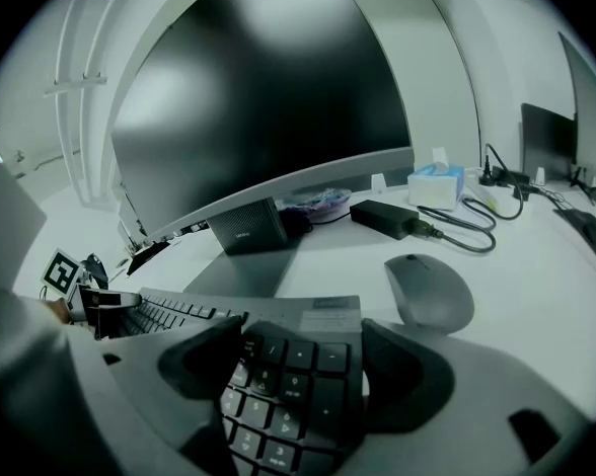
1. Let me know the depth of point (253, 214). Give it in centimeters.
26.2 centimeters
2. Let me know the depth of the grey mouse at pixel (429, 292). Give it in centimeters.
10.3 centimeters
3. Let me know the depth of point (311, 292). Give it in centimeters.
18.0 centimeters
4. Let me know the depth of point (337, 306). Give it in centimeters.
10.3 centimeters
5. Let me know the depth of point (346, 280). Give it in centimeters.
17.9 centimeters
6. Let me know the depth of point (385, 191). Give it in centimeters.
39.2 centimeters
